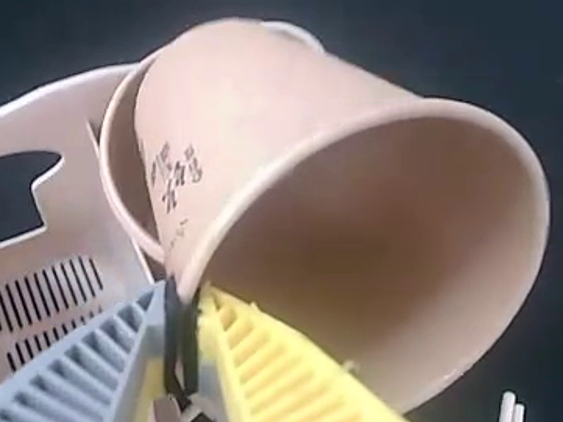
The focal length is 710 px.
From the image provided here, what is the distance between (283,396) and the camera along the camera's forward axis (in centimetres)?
9.8

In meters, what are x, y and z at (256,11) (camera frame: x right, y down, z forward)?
(-0.016, -0.126, 0.440)

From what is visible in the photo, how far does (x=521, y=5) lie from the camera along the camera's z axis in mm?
466

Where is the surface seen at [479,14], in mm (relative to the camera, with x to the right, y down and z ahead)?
(128, -127, 460)

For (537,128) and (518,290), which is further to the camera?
(537,128)

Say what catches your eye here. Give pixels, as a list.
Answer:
- brown paper cup [350, 225]

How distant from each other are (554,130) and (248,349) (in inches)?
14.89

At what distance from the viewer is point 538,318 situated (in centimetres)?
39.5

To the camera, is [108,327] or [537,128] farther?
[537,128]

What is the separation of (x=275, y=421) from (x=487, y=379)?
310 mm

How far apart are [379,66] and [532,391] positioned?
0.203 meters

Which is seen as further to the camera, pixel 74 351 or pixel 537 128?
pixel 537 128

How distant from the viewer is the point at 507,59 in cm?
45.1

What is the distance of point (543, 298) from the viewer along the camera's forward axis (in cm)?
39.9

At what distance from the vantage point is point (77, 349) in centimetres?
10.5

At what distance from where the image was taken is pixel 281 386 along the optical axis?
0.100 m

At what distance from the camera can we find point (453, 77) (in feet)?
1.450

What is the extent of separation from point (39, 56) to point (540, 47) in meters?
0.312
